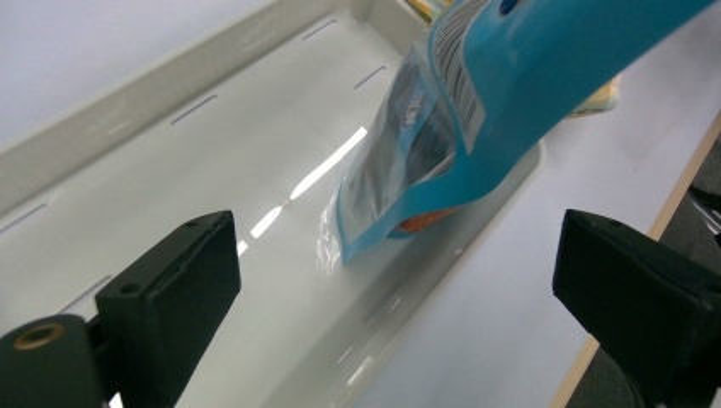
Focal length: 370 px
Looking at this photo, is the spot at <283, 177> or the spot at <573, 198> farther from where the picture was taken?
spot at <573, 198>
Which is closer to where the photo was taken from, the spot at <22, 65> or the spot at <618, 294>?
spot at <618, 294>
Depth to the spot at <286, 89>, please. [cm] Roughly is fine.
26
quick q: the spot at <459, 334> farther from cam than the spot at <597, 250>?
yes
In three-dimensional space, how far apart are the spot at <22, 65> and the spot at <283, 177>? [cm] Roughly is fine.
17
